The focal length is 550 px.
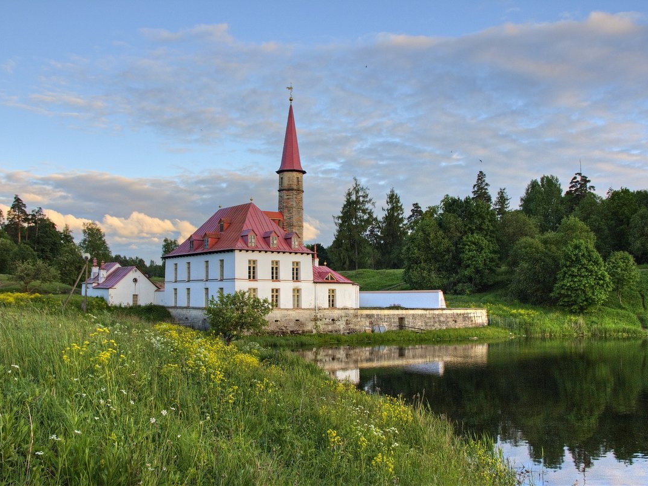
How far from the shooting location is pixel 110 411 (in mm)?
7137

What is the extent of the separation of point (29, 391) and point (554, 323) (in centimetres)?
4438

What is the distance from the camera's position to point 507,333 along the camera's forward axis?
43750 mm

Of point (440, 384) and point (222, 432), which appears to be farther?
point (440, 384)

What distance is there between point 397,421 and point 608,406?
10766 mm

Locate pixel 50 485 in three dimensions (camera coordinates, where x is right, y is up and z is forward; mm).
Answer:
(-2695, -2393, 5368)

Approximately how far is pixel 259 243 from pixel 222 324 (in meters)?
9.78

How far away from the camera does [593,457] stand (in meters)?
13.4

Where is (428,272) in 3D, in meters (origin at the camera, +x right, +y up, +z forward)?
(11.56, -3.24, 60.88)

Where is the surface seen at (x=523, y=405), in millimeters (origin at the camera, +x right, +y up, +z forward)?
(6787, -5541, 18683)

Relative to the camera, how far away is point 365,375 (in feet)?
78.4

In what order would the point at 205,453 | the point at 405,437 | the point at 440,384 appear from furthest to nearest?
the point at 440,384 → the point at 405,437 → the point at 205,453

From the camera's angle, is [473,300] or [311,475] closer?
[311,475]

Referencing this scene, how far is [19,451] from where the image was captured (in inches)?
226

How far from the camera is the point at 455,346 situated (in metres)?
37.1

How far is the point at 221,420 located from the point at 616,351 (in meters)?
31.9

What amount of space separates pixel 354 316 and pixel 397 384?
19.5m

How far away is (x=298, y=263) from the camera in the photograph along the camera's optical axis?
134 ft

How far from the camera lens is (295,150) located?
46.8 meters

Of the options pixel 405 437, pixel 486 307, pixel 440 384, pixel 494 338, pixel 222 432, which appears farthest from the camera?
pixel 486 307

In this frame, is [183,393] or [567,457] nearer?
[183,393]

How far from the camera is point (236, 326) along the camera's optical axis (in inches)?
1207

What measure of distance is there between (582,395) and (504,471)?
37.4 ft
